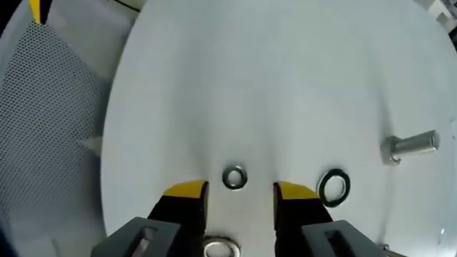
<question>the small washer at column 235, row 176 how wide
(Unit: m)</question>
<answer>0.018 meters</answer>
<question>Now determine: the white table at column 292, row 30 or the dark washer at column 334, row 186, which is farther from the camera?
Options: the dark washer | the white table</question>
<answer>the white table</answer>
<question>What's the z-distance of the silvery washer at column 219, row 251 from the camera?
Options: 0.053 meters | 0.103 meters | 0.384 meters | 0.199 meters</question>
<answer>0.103 meters</answer>
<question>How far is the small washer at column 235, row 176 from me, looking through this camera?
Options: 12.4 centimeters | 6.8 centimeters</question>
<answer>12.4 centimeters</answer>
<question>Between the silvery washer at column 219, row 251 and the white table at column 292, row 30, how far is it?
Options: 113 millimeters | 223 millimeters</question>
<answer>223 millimeters</answer>
